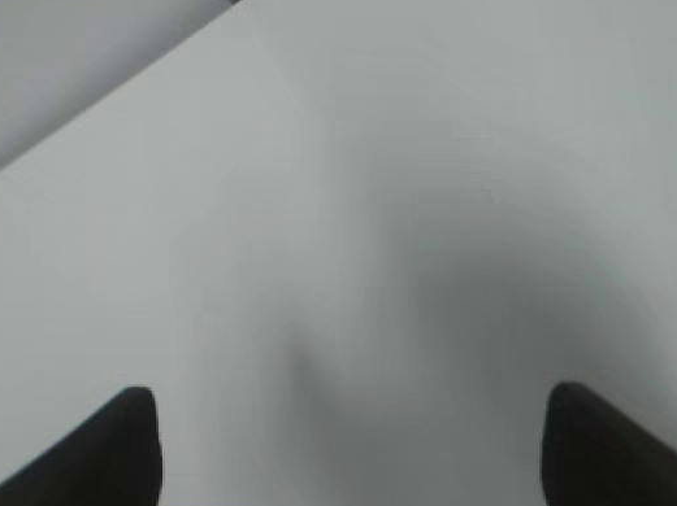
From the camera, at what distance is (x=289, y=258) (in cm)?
23.5

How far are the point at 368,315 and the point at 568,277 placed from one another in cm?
6.4

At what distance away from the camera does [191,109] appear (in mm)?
282

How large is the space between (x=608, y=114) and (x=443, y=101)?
0.055 m

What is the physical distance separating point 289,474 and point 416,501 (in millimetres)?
44

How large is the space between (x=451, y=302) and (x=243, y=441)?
8.6cm

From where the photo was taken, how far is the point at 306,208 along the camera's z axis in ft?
0.782

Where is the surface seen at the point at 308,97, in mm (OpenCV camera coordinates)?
(-12, -62, 253)

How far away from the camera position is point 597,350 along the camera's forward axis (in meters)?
0.178

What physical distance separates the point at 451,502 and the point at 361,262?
0.264 ft

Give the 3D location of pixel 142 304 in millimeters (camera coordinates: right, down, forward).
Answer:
(-80, 21, 262)

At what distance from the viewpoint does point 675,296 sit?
173 millimetres

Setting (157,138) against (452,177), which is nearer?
(452,177)

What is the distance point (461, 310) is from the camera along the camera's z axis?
0.199 meters

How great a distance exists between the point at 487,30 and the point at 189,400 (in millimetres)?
171

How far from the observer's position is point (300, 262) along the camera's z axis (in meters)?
0.232

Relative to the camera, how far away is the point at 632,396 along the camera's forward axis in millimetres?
171

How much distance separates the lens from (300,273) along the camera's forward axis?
0.757 feet

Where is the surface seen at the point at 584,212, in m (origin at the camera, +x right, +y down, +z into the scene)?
(0.073, -0.012, 0.191)

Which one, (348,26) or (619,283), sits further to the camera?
(348,26)
